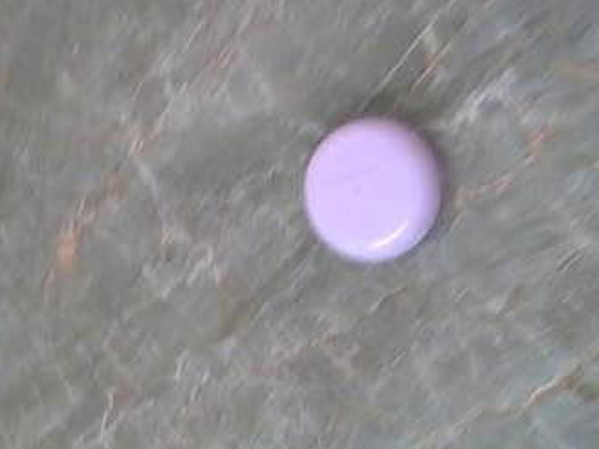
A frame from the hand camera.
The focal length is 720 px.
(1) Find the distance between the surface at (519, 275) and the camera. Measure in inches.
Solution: 9.5 in or so.
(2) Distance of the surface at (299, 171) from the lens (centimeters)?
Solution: About 28.1 cm.
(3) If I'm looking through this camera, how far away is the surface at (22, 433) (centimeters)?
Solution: It's about 36.1 cm away.
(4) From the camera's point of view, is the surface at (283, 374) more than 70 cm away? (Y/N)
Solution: N
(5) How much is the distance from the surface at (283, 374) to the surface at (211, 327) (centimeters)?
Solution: The distance is about 3.8 cm.
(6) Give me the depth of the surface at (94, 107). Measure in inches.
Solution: The camera is 13.0 in from the surface at (94, 107).
